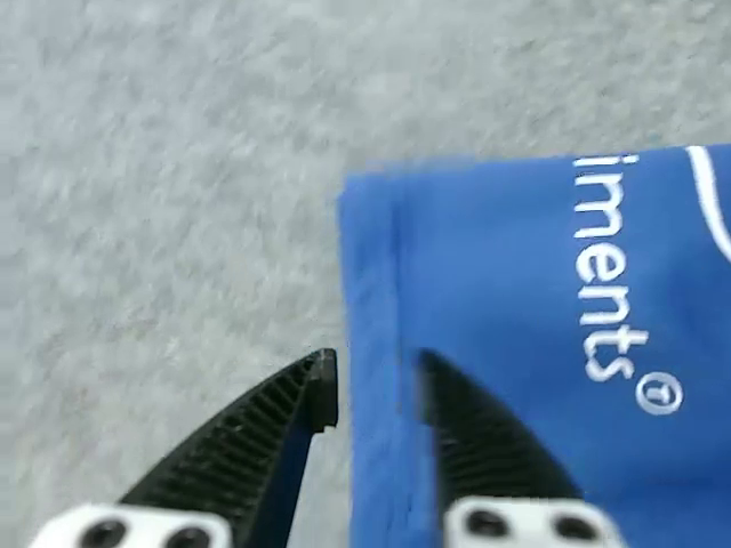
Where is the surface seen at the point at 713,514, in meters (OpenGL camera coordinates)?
(0.105, -0.072, -0.150)

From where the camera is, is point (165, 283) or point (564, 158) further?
point (165, 283)

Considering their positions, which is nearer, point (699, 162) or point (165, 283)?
point (699, 162)

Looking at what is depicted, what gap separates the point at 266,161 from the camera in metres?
0.201

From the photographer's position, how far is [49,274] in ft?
0.698

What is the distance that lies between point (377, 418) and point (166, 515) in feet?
0.341

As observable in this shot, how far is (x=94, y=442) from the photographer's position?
7.96 inches

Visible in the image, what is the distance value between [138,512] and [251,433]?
2.6 cm

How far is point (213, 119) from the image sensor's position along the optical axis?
0.207 m

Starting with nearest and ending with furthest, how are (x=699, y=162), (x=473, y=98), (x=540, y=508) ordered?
(x=540, y=508)
(x=699, y=162)
(x=473, y=98)

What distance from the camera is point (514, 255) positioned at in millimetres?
166

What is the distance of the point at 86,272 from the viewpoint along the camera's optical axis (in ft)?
0.689

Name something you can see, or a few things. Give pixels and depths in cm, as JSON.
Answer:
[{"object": "blue shirt", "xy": [548, 285], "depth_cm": 16.4}]

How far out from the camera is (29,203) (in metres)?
0.218

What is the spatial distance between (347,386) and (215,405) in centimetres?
5.1

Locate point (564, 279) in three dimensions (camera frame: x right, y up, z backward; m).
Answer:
(0.067, -0.003, -0.164)

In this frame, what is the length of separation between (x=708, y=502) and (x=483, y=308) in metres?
0.086

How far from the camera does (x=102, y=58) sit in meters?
0.219
